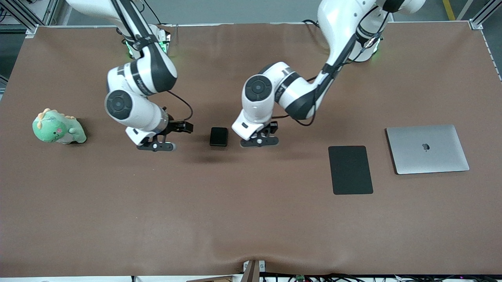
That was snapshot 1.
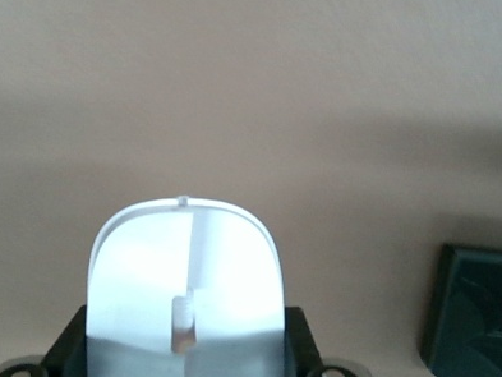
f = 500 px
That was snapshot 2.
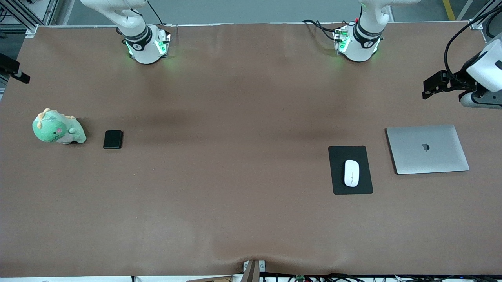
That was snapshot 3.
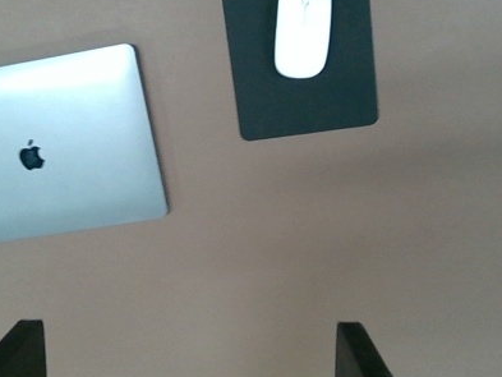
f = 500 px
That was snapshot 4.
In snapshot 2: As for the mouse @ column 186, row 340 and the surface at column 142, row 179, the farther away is the surface at column 142, row 179.
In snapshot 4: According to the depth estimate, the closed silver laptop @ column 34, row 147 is 583 millimetres from the camera.
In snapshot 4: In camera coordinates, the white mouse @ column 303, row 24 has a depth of 534 millimetres.
